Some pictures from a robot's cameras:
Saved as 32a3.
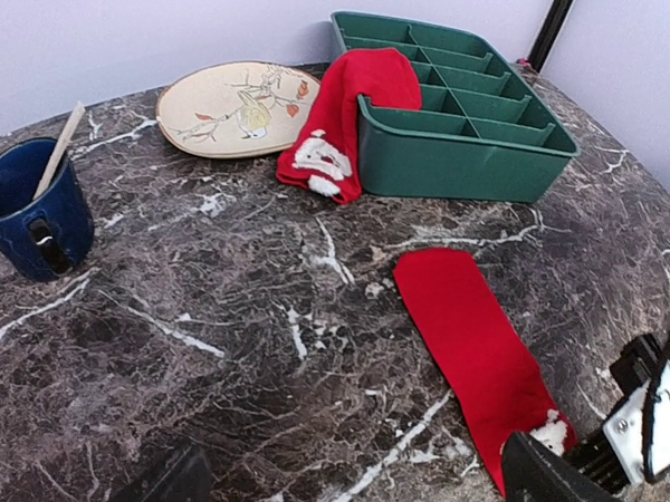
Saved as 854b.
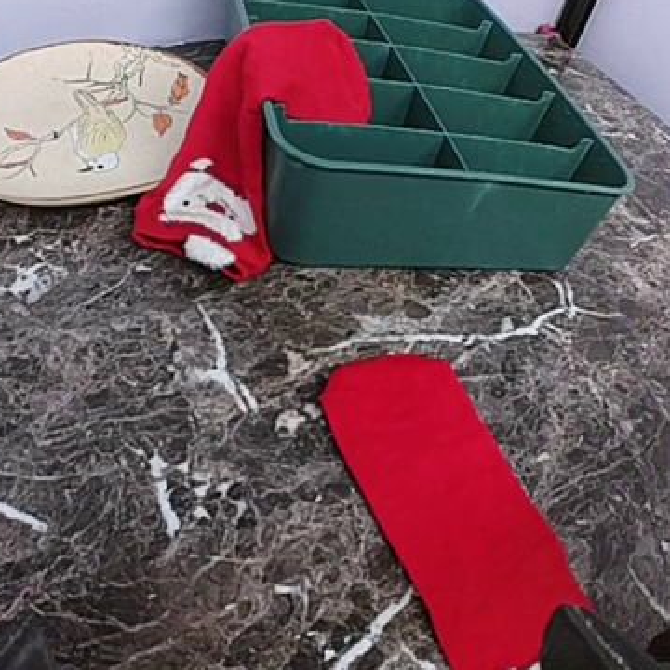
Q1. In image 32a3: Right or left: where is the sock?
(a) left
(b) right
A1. (b) right

